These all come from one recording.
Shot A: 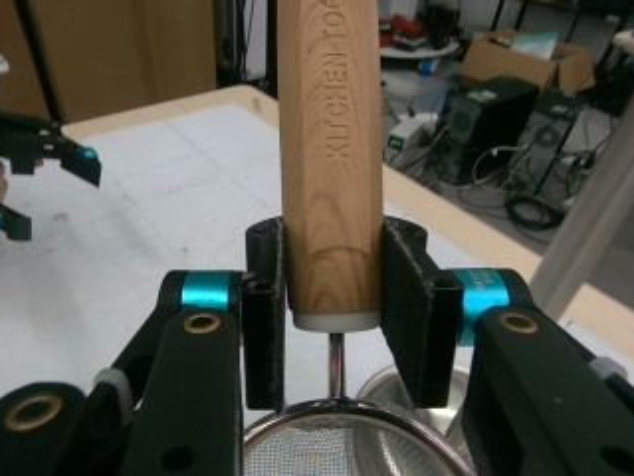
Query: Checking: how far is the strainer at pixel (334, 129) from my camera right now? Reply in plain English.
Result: The strainer at pixel (334, 129) sits about 0.096 m away.
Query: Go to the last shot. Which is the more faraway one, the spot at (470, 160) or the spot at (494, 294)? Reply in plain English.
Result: The spot at (470, 160) is farther.
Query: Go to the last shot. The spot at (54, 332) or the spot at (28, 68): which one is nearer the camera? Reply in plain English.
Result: The spot at (54, 332) is in front.
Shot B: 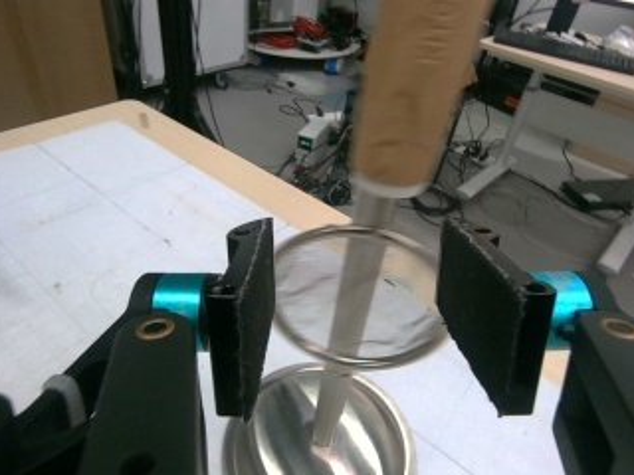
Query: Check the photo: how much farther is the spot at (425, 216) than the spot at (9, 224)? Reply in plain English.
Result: Something like 1.271 m.
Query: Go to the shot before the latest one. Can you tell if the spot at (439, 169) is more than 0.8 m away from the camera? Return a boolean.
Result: True
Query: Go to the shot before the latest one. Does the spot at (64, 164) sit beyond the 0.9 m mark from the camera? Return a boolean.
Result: False
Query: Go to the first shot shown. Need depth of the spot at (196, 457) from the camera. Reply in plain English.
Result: 0.042 m, roughly.
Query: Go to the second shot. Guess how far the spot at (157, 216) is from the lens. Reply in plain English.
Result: About 0.529 m from the camera.
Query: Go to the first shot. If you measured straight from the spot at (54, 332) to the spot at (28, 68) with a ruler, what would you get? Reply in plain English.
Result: Roughly 1.550 m.
